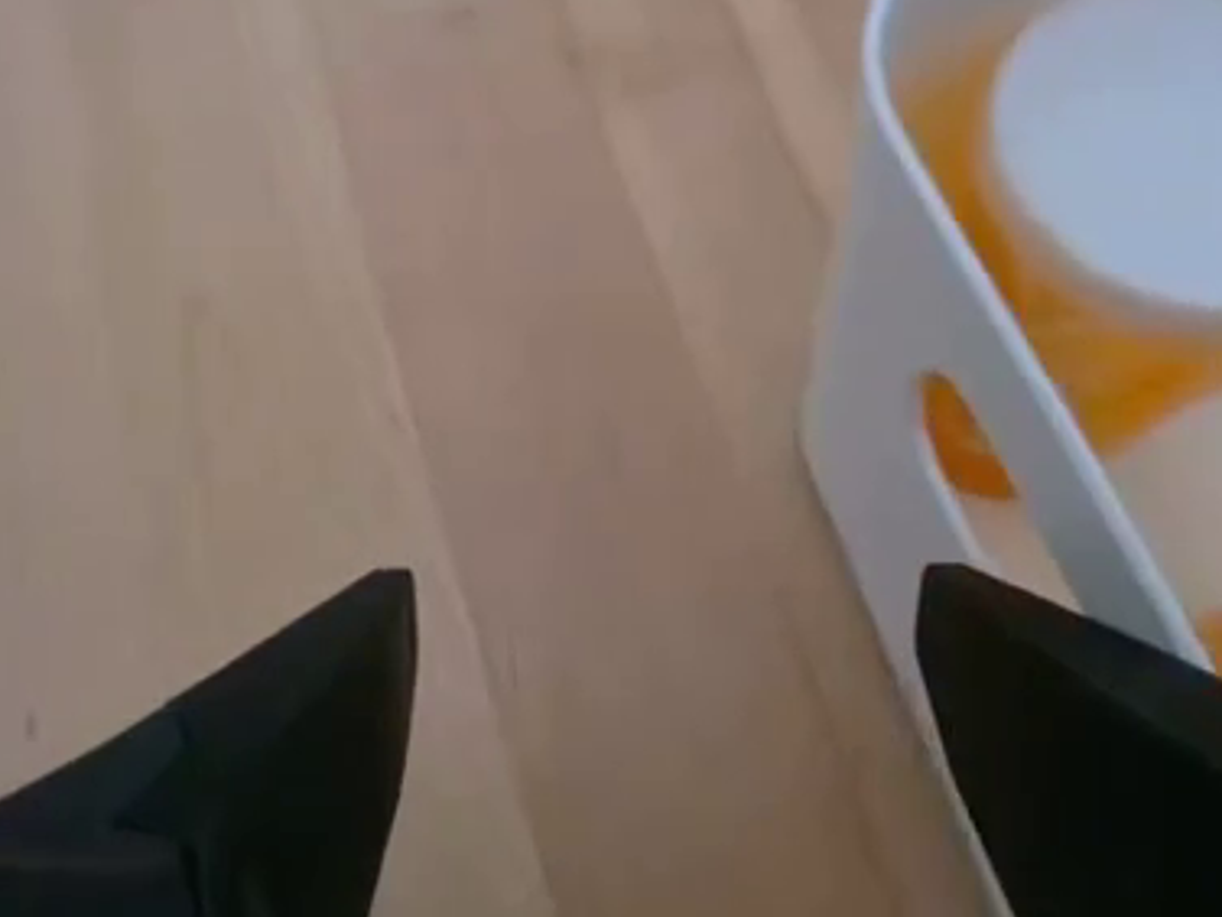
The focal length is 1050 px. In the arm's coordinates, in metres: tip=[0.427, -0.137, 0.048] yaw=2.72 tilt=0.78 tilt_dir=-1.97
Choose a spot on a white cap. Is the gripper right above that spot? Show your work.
White cap: pixel (1200, 147)
Spot straight below the gripper: (665, 702)
Error right in the image: about 0.053 m
Error up in the image: about 0.041 m
Image right, in the arm's axes = (cos(yaw), sin(yaw)) = (cos(2.72), sin(2.72)) = (-0.912, 0.409)
Image up, in the arm's axes = (-sin(yaw), cos(yaw)) = (-0.409, -0.912)
Move = error right * image right + error up * image up = 0.053 * (-0.912, 0.409) + 0.041 * (-0.409, -0.912) = (-0.065, -0.016) m
New position = tip + move = (0.427, -0.137) + (-0.065, -0.016) = (0.362, -0.153) m
Length of the move = sqrt((-0.065)^2 + (-0.016)^2) = 0.067 m
Lined up (within 0.02 m)? 0.067 >= 0.02, so no
